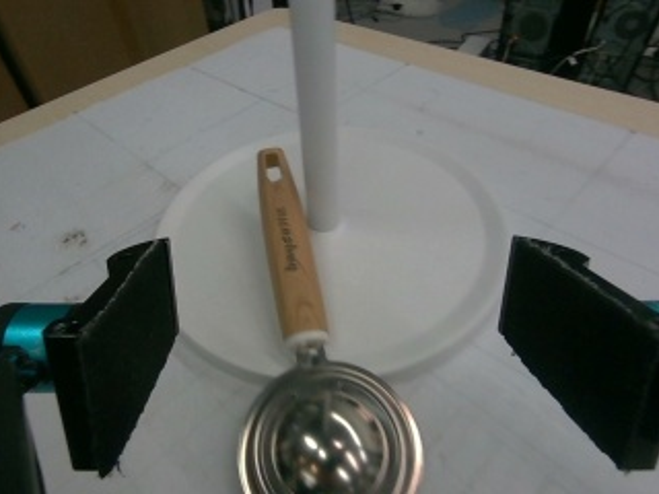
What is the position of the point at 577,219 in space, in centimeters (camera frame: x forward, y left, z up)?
(27.9, -14.7, 1.7)

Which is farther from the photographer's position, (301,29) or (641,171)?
(641,171)

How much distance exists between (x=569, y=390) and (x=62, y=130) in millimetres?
442

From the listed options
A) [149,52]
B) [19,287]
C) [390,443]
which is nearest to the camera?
[390,443]

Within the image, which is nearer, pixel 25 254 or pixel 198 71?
pixel 25 254

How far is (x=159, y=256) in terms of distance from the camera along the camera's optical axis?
90 mm

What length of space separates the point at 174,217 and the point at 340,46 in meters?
0.304

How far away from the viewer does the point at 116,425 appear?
0.070 metres

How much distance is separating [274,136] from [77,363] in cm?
29.5

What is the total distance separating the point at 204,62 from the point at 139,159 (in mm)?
181

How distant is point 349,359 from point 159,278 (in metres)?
0.132

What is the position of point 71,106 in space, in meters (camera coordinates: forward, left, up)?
(0.453, 0.276, 0.150)

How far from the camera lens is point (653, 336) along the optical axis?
0.067 meters

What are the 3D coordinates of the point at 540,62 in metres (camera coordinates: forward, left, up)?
(1.494, -0.674, 0.594)

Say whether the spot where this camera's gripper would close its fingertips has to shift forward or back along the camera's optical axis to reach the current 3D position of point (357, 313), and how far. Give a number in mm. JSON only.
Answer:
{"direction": "forward", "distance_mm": 111}

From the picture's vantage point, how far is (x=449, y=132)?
35.1 centimetres

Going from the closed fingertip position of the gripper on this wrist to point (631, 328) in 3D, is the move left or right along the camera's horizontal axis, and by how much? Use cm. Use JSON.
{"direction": "right", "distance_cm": 4.5}

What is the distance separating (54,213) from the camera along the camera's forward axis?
30.7 centimetres

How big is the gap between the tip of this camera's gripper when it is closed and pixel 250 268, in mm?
141

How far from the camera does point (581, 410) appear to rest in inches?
3.20

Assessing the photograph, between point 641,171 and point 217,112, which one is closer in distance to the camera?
point 641,171

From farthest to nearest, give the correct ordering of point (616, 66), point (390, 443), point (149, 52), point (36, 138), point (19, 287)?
point (149, 52) > point (616, 66) > point (36, 138) > point (19, 287) > point (390, 443)

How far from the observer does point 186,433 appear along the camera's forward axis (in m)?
0.194

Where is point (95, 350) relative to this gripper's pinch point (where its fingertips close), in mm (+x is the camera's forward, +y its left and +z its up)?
(-48, 35, -9)

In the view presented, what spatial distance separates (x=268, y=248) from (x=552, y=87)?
1.075ft

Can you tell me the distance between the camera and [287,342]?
201mm

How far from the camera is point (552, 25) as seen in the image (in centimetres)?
140.9
